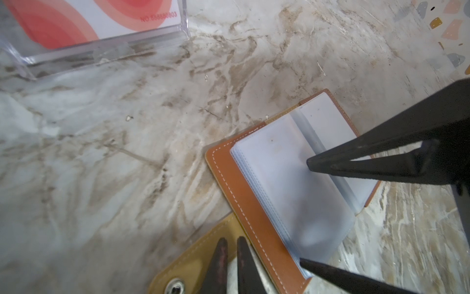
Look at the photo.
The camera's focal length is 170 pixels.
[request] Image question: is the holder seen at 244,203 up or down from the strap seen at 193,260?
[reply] up
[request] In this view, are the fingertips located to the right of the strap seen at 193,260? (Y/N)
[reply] Y
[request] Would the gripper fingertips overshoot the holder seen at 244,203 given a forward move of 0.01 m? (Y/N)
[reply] N
